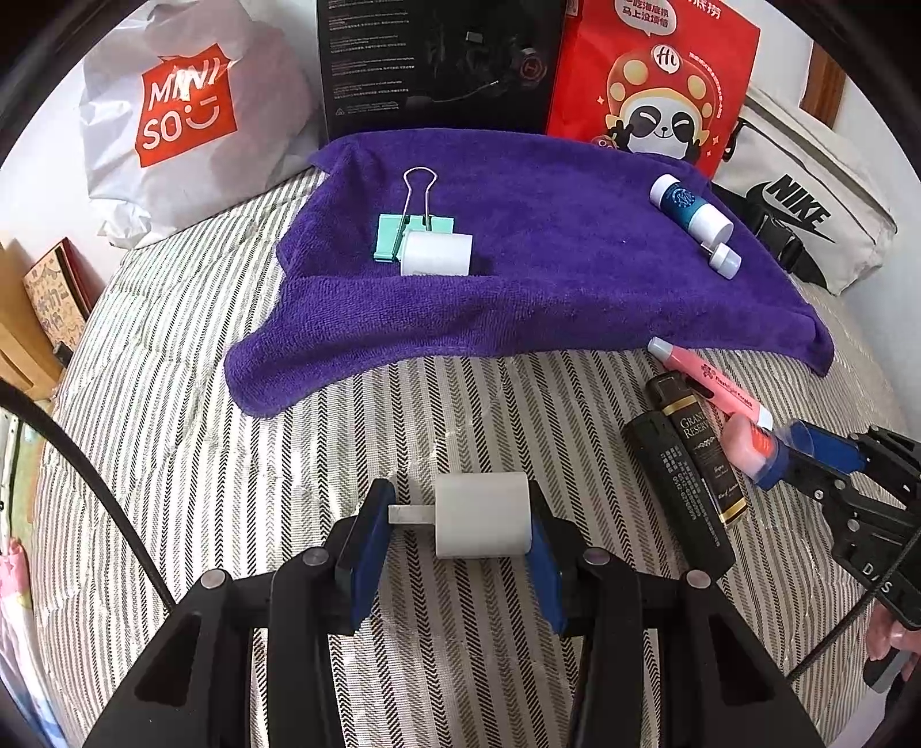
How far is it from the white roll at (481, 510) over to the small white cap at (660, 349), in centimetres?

12.5cm

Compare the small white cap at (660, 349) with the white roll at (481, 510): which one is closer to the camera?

the white roll

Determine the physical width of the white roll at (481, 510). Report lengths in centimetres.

2.8cm

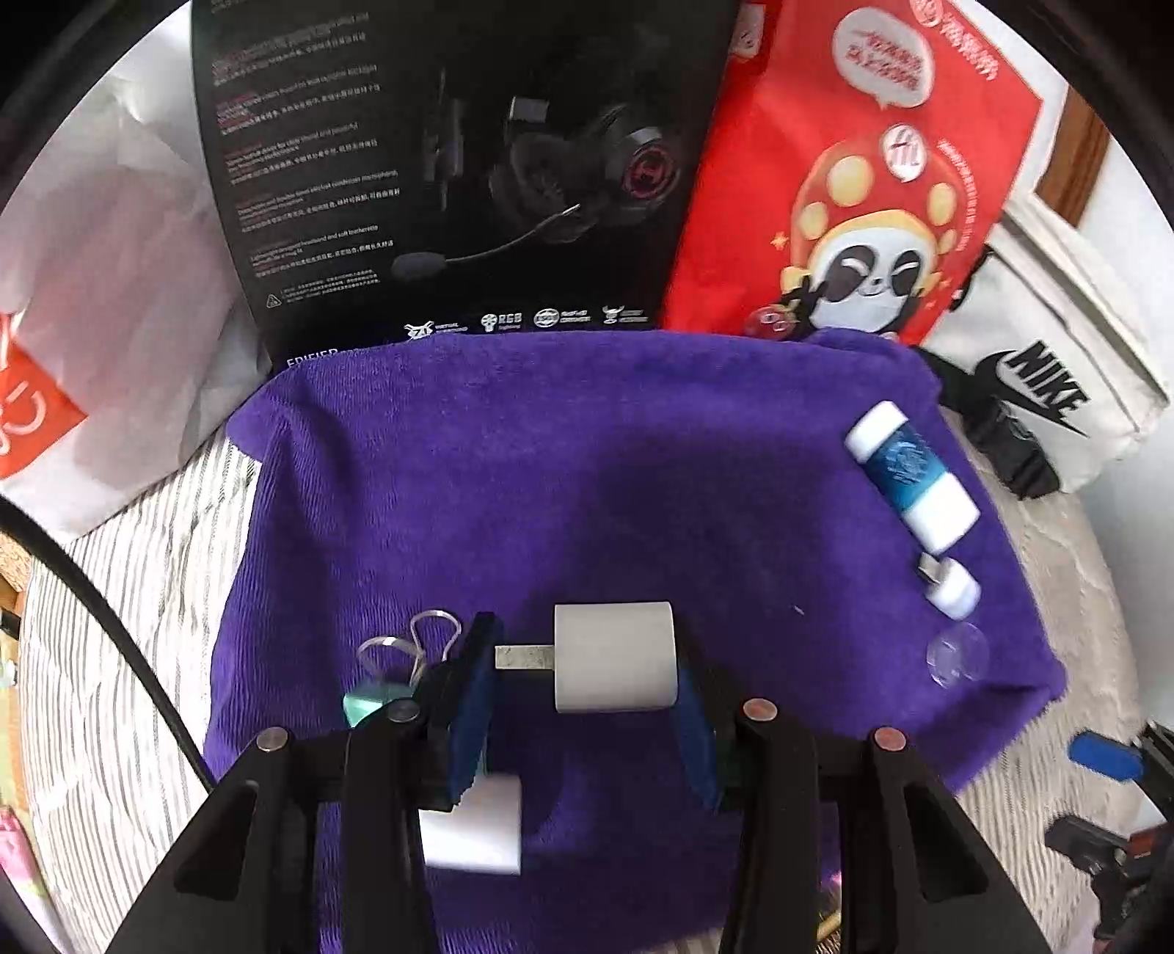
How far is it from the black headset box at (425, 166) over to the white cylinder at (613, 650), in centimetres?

17.9cm

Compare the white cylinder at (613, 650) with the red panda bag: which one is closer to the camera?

the white cylinder

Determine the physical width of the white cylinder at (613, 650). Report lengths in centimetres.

2.8cm

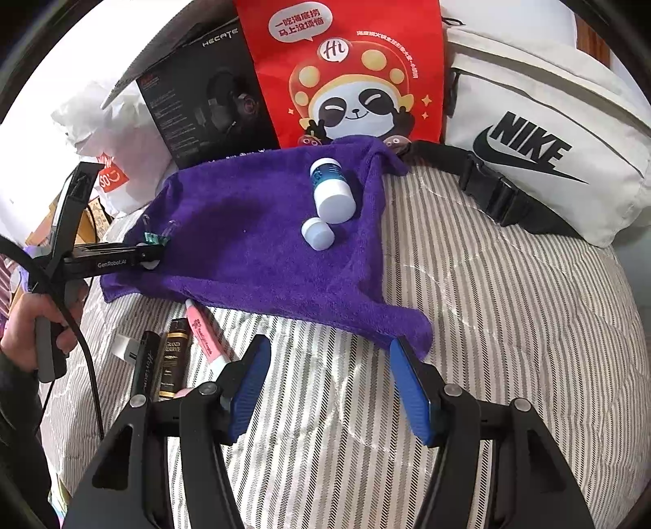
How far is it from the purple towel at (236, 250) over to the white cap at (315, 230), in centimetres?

9.2cm

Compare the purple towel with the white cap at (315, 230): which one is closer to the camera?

the white cap

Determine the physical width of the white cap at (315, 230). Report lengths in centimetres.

3.0cm

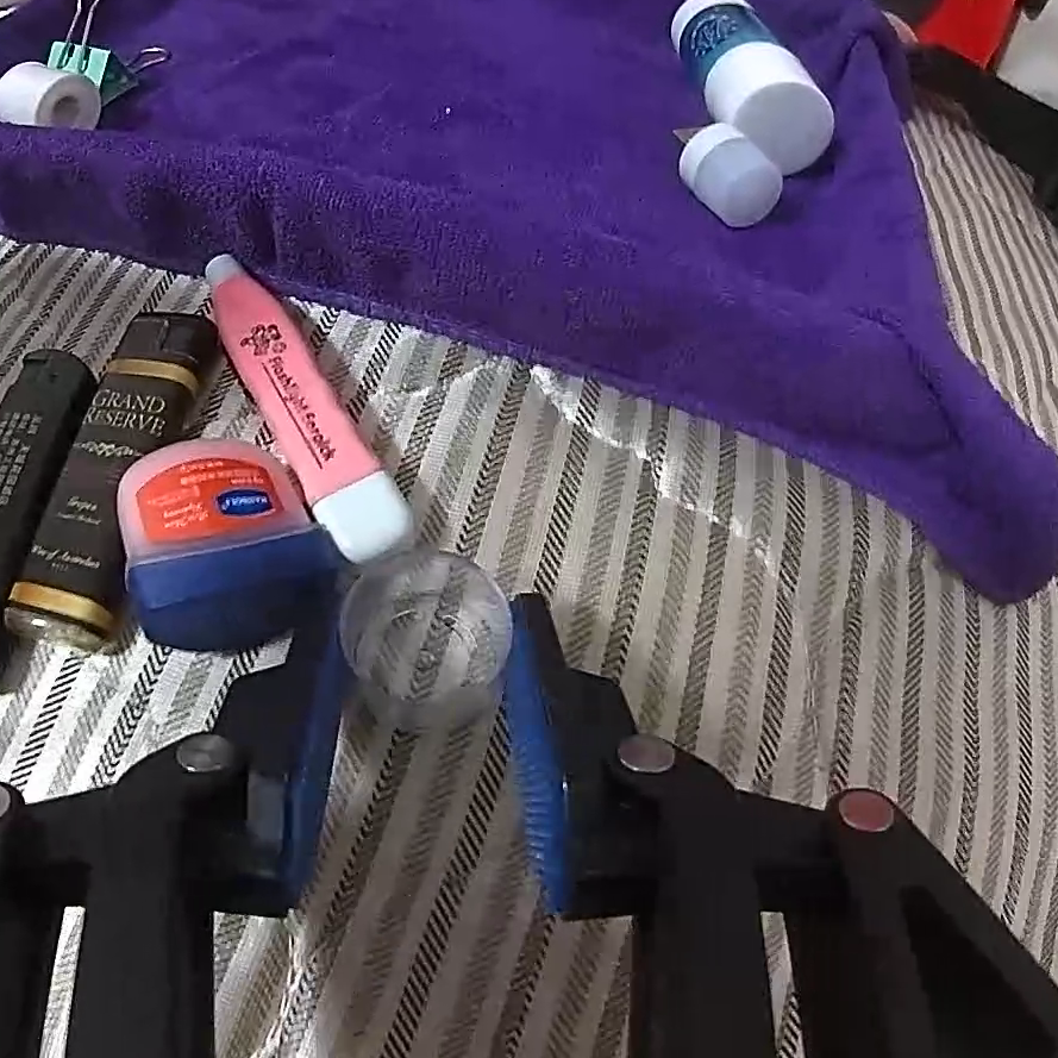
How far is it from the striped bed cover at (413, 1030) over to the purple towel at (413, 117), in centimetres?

23.4cm

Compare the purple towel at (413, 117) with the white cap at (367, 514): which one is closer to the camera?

the white cap

